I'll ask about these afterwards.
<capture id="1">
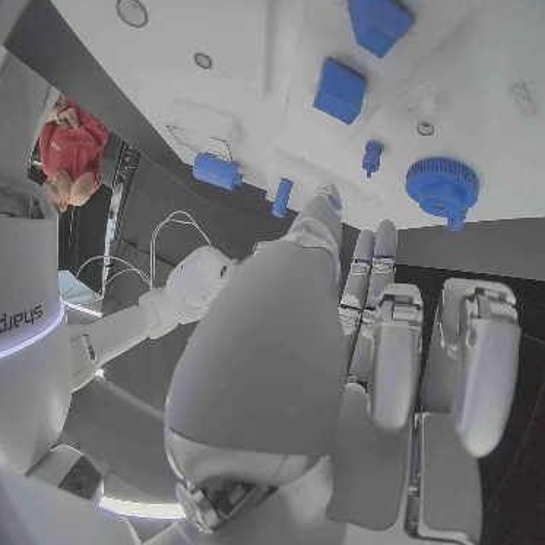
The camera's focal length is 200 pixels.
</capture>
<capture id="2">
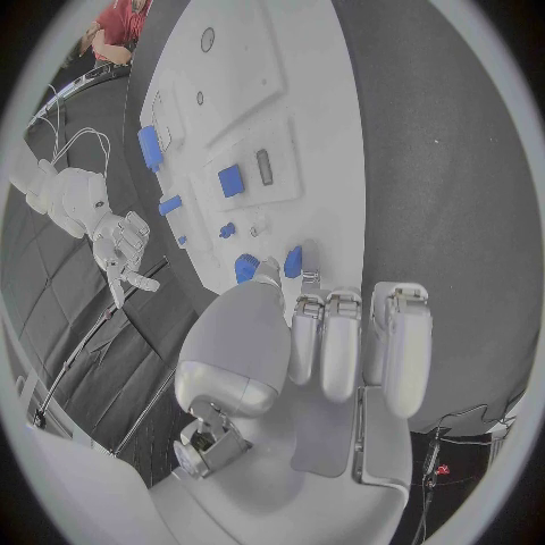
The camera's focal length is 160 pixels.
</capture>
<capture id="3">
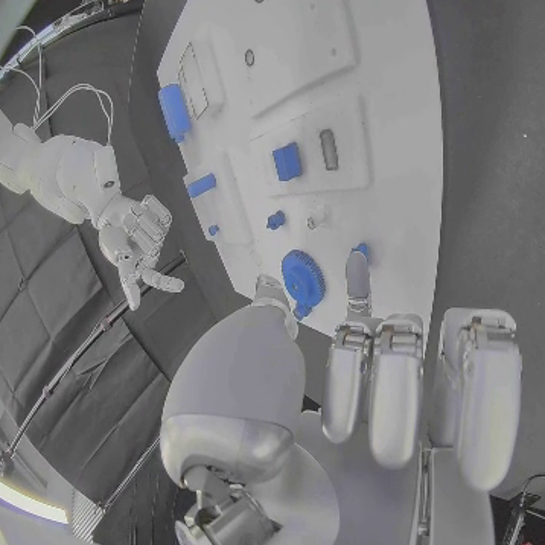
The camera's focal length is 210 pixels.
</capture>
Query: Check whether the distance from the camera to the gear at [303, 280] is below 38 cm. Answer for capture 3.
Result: Yes.
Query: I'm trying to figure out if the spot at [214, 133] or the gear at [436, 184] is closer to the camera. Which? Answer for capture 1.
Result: gear at [436, 184]
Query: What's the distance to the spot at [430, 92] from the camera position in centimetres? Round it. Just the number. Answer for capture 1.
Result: 6
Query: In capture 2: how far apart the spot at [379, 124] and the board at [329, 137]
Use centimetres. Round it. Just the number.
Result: 4
